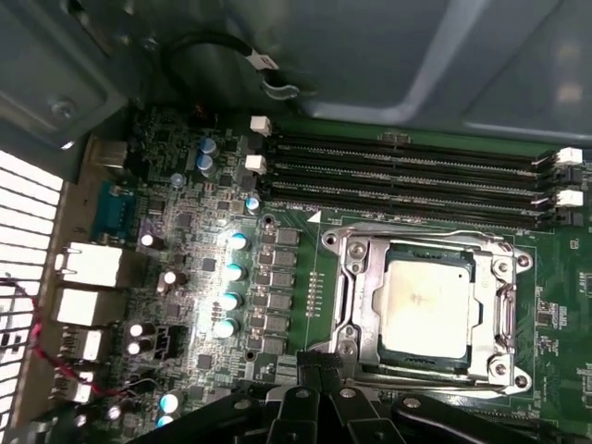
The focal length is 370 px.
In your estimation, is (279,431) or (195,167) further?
(195,167)

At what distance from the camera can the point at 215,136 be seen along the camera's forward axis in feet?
0.64

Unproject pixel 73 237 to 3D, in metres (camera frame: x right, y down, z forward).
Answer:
(-0.099, 0.005, 0.162)

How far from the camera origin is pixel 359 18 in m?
0.13

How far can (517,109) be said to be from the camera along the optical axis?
0.17 metres

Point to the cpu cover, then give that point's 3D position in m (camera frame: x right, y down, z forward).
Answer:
[504,278], at (0.098, 0.024, 0.171)

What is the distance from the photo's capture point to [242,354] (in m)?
0.17

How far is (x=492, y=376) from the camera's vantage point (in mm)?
164

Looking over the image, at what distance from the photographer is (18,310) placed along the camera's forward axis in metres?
0.14

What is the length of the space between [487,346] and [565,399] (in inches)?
1.76

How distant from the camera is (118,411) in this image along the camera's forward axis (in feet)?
0.53

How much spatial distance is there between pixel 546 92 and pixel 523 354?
0.386 ft

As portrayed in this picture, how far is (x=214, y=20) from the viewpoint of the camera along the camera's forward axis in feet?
0.45

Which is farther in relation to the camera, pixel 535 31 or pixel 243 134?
pixel 243 134

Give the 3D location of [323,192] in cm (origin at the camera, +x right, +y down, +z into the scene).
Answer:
(1.4, -1.7, 18.5)

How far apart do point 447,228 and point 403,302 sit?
0.04m

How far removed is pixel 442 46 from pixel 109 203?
16.3 cm
